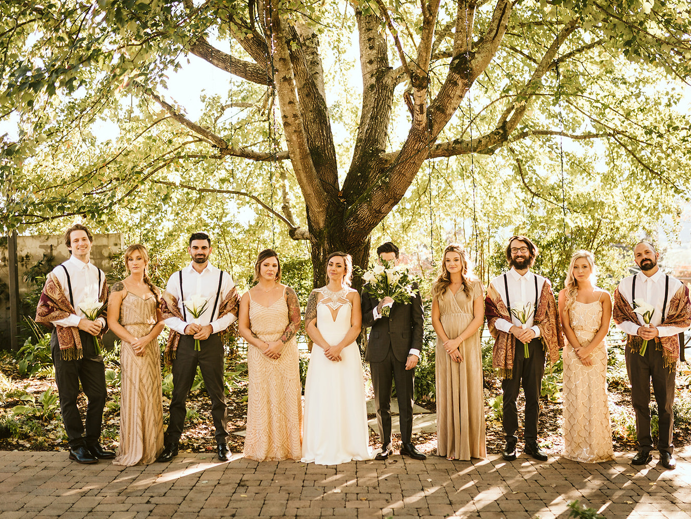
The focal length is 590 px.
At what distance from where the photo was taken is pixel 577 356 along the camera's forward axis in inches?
226

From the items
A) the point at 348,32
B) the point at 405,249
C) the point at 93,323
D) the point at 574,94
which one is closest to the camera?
the point at 93,323

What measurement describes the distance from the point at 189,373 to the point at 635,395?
14.3 ft

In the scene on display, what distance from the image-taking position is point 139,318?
577 cm

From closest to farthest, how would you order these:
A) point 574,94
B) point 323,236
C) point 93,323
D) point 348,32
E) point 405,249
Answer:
1. point 93,323
2. point 574,94
3. point 323,236
4. point 348,32
5. point 405,249

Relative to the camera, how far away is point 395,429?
6.90m

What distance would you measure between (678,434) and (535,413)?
218cm

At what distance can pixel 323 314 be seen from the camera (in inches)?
231

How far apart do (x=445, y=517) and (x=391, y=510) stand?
0.41m

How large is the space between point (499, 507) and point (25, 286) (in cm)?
977

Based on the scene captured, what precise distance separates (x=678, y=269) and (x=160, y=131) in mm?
45029

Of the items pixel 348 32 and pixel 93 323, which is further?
pixel 348 32

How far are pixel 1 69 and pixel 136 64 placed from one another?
1.05 m

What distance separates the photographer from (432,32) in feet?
20.4

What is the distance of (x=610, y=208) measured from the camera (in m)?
10.7

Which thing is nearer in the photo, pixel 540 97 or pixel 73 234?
pixel 73 234

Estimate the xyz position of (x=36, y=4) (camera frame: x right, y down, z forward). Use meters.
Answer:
(-3.96, -3.25, 7.62)

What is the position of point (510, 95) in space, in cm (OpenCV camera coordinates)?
(205, -203, 728)

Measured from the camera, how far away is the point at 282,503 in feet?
15.3

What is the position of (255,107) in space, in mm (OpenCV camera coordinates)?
(-1820, -3073, 11951)

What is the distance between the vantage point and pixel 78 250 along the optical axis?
230 inches

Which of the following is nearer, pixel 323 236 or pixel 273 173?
pixel 323 236

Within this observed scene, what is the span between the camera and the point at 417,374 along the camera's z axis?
818cm
